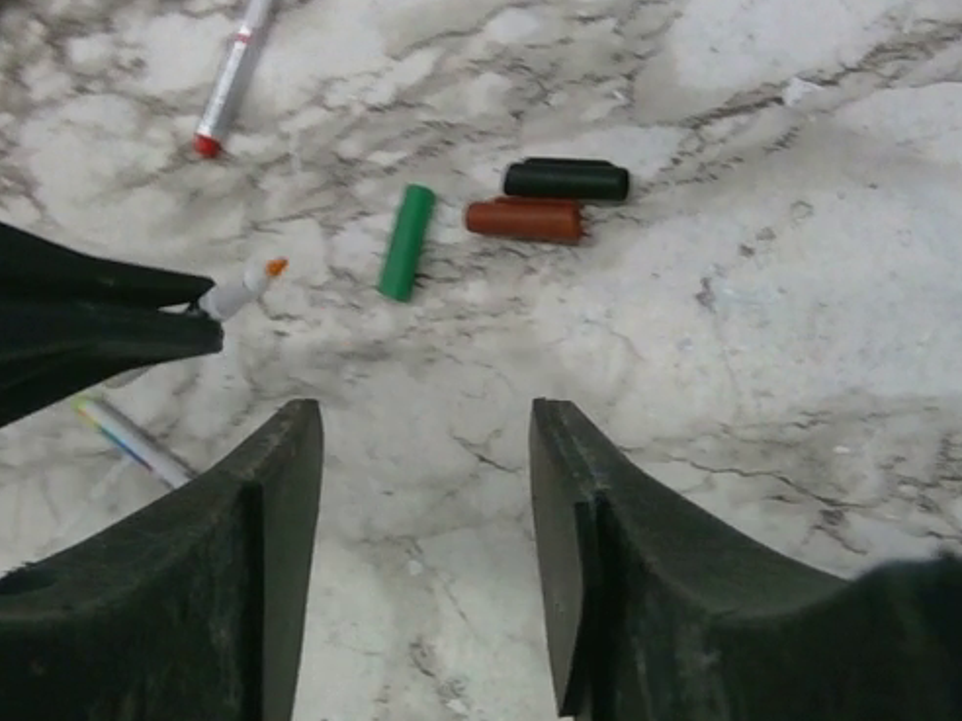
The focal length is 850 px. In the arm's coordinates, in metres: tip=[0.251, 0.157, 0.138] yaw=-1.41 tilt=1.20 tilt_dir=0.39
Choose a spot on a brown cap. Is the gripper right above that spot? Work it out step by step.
Brown cap: pixel (538, 219)
Where the gripper would land: (652, 466)
Offset right in the picture ≈ -0.028 m
Offset up in the picture ≈ 0.079 m
Picture right, in the arm's axes = (cos(yaw), sin(yaw)) = (cos(-1.41), sin(-1.41)) = (0.160, -0.987)
Picture up, in the arm's axes = (-sin(yaw), cos(yaw)) = (0.987, 0.160)
Move = offset right × picture right + offset up × picture up = -0.028 × (0.160, -0.987) + 0.079 × (0.987, 0.160) = (0.073, 0.040) m
New position = tip + move = (0.251, 0.157) + (0.073, 0.040) = (0.324, 0.197) m
Distance to move = √(0.073² + 0.040²) = 0.083 m
Lined up (within 0.02 m)? 0.083 ≥ 0.02, so no
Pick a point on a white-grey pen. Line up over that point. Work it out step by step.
White-grey pen: pixel (262, 24)
Where the gripper would land: (652, 466)
Offset right in the picture ≈ -0.154 m
Offset up in the picture ≈ 0.194 m
Picture right, in the arm's axes = (cos(yaw), sin(yaw)) = (cos(-1.41), sin(-1.41)) = (0.160, -0.987)
Picture up, in the arm's axes = (-sin(yaw), cos(yaw)) = (0.987, 0.160)
Move = offset right × picture right + offset up × picture up = -0.154 × (0.160, -0.987) + 0.194 × (0.987, 0.160) = (0.167, 0.183) m
New position = tip + move = (0.251, 0.157) + (0.167, 0.183) = (0.418, 0.340) m
Distance to move = √(0.167² + 0.183²) = 0.248 m
Lined up to begin with (within 0.02 m)? 0.248 ≥ 0.02, so no
